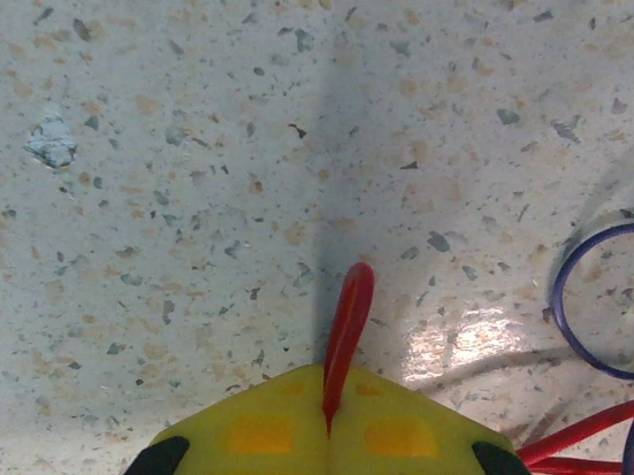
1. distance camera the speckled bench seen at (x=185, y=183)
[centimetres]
8.2 centimetres
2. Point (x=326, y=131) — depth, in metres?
0.080 metres
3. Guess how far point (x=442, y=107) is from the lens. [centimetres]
8.0 centimetres
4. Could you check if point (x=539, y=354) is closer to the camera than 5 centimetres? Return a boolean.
false
